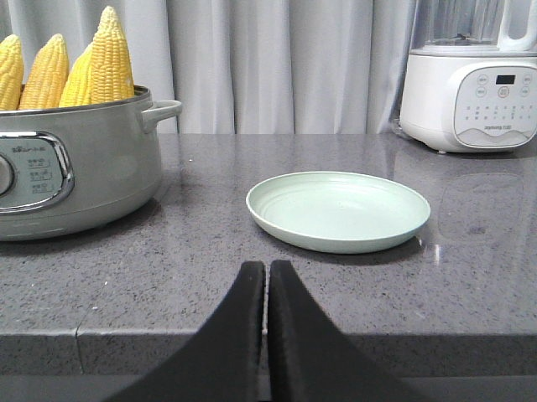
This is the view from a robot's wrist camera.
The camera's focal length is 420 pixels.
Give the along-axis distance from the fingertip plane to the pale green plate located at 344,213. I'd say 13.2 inches.
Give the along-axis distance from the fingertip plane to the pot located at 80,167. I'd say 10.8 inches.
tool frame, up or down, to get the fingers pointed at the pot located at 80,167 The gripper should go down.
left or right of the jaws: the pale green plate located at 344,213 Right, no doubt.
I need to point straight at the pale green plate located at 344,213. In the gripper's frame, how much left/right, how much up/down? Go 3.6 inches right and 5.0 inches down.
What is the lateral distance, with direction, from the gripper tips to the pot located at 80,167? Should be 6.8 inches left.
